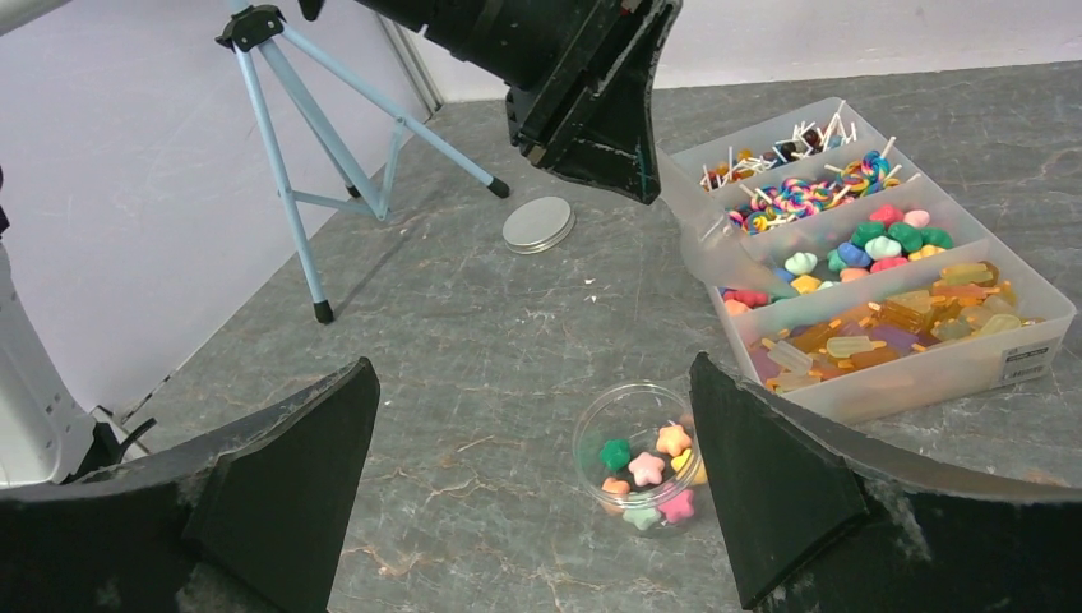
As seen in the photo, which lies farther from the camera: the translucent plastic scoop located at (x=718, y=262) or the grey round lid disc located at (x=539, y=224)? the grey round lid disc
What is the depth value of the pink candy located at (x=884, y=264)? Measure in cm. 38.6 cm
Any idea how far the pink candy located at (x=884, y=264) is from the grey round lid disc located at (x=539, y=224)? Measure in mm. 344 mm
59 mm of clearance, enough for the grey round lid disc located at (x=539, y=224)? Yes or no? no
